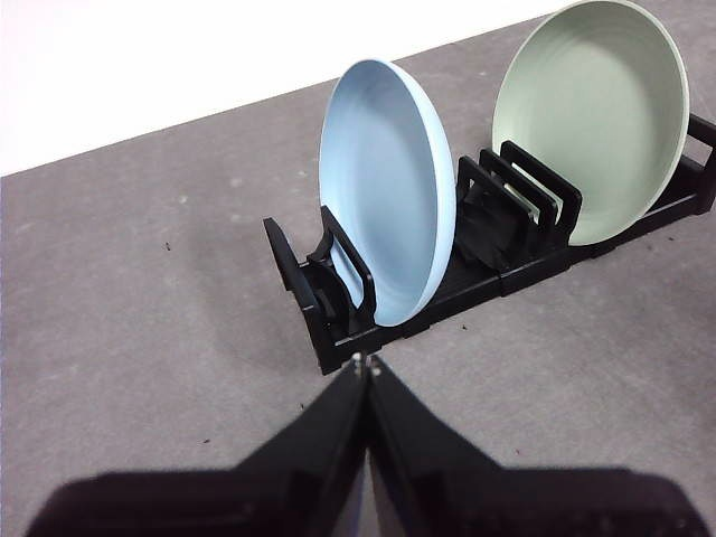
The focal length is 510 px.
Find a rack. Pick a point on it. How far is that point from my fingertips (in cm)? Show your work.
Where the fingertips would meet: at (366, 371), depth ≈ 13.3 cm
Rack: at (520, 246), depth ≈ 42.9 cm
Ahead = object depth - fingertip depth = 42.9 - 13.3 = 29.6 cm
Right of the fingertips ≈ 13.0 cm
Down from the fingertips ≈ -4.6 cm
Straight-line distance = √(ahead² + right² + down²) = √(29.6² + 13.0² + (-4.6)²) = 32.7 cm
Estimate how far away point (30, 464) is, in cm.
38.0
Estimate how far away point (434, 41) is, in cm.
83.5
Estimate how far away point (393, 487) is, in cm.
8.7
